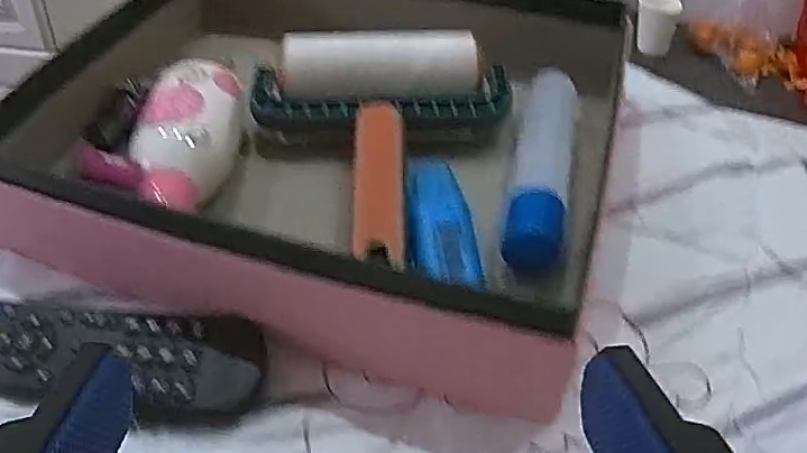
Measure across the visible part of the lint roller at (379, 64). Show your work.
True size ≈ 10.2 cm
Edge pixels: (278, 67), (482, 62)
Size in pixels = √((482 - 278)² + (67 - 62)²) = 204 px
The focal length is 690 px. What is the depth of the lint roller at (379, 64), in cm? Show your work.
Distance from the camera = focal length · true size / size in pixels = 690 · 10.2 / 204 = 34.5 cm
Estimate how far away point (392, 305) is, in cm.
21.7
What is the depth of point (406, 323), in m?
0.218
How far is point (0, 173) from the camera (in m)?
0.271
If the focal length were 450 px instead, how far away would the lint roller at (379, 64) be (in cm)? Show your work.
Distance from the camera = focal length · true size / size in pixels = 450 · 10.2 / 204 = 22.5 cm
